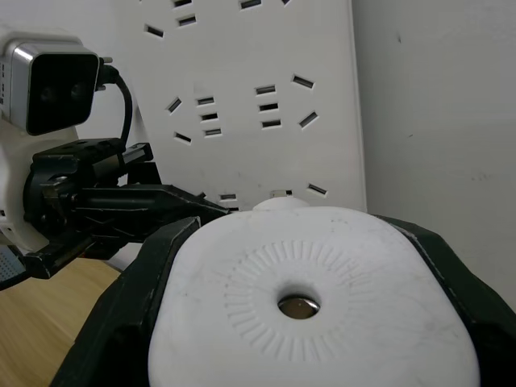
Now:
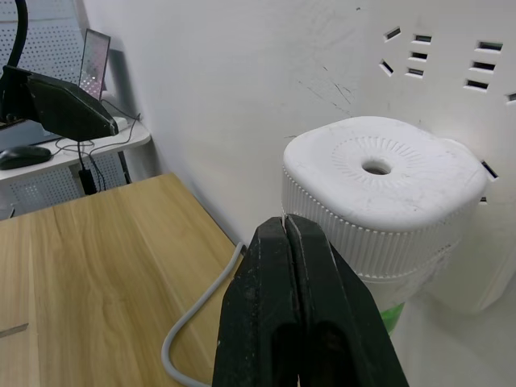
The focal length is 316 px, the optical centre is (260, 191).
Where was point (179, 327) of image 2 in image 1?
out of view
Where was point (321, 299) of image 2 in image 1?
on the gripper
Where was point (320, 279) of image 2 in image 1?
on the gripper
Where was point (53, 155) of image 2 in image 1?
out of view
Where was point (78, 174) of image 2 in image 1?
out of view
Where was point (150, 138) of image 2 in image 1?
hidden
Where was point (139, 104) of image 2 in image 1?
hidden
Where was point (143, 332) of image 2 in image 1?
out of view
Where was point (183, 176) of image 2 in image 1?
hidden
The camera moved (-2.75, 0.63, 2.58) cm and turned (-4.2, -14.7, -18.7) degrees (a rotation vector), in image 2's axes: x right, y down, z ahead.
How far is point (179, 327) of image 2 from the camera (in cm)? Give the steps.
In image 1: out of view, so can't triangulate
Estimated depth ~ 34.7 cm
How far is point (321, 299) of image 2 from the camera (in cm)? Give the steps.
In image 1: it moves with the camera, so can't triangulate
Estimated depth ~ 6.1 cm
